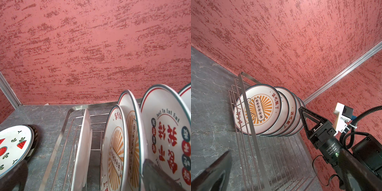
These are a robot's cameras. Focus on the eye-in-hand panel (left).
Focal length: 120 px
[request] How far is the plain white plate at (81, 152) from where the fingertips are? (Unit: m) Return JSON.
[reply] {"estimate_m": 0.071}
